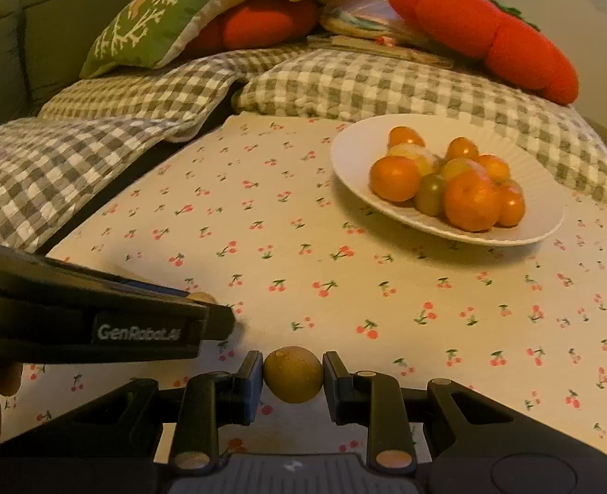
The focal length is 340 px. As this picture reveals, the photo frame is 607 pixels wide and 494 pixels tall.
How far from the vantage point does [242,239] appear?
0.269 m

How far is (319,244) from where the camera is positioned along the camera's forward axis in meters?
0.260

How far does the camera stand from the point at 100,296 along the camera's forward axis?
72 mm

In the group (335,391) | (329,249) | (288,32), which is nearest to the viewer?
(335,391)

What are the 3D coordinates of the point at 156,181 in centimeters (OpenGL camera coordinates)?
(-15.7, 7.3, -34.3)

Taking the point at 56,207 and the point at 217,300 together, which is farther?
the point at 56,207

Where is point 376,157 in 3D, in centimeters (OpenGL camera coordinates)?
(6.7, 8.3, -30.7)

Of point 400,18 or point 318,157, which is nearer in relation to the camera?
point 318,157

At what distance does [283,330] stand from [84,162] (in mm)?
285

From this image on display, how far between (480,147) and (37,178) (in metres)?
0.464

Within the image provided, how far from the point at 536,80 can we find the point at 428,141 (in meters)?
0.262

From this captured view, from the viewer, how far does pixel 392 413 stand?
72 mm

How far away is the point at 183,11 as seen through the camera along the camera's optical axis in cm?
42.6

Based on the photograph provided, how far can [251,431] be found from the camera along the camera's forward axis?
0.157m

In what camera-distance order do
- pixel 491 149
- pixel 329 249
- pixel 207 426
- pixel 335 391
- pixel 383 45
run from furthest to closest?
pixel 383 45, pixel 491 149, pixel 329 249, pixel 335 391, pixel 207 426

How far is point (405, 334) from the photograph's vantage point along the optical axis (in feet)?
0.654

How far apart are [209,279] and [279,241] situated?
6.2 centimetres

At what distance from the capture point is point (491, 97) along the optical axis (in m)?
0.364

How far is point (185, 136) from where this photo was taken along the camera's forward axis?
396mm

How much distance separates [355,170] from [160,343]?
22.3 cm

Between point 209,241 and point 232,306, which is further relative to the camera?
point 209,241

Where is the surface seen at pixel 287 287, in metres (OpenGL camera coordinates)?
(-0.011, -0.027, -0.231)
